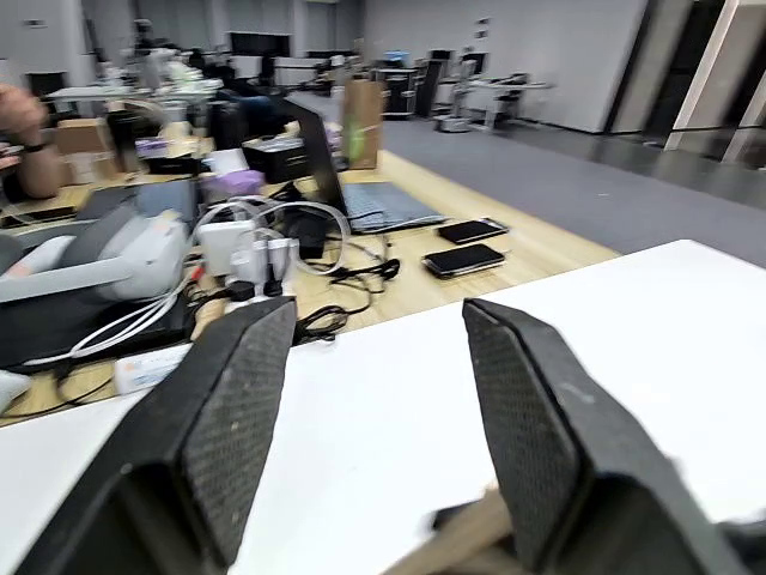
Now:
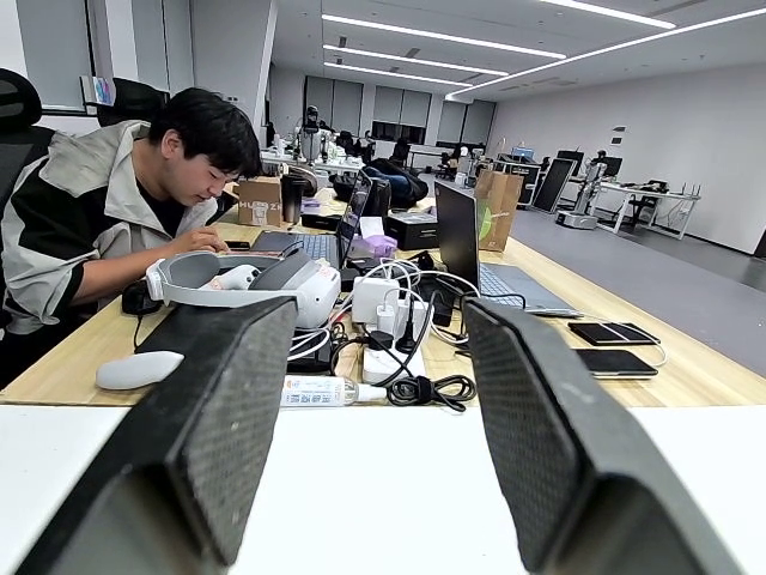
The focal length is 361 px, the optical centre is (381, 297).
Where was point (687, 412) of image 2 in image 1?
[529, 288]
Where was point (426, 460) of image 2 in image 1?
[299, 396]
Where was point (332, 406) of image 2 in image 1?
hidden
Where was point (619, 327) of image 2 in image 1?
[477, 223]
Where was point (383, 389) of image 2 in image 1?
hidden
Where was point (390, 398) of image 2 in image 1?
hidden
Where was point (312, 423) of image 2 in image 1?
hidden
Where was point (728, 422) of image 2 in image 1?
[560, 288]
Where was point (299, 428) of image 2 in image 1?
hidden
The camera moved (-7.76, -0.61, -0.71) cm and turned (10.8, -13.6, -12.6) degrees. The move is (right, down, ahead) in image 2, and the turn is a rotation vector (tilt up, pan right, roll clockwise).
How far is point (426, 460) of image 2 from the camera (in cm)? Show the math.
Same point in image 1: (299, 396)
Lens distortion: small
With the camera's turn undone = (299, 396) rotated by (-10.8, 13.6, 12.6) degrees = (355, 457)
Disparity in x = 355 - 426 = -71 px
Pixels from centre = 355 - 381 = -26 px
Depth = (focal length · move right - pixels from centre · move ahead) / disparity = (361 · (-7.76) - (-26) · (-0.71)) / (-71) = (-2801.36 - 18.46) / (-71) = -2819.82 / (-71) = 39.7 cm
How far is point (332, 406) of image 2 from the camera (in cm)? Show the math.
Same point in image 1: hidden, so can't triangulate
Depth ≈ 45.7 cm
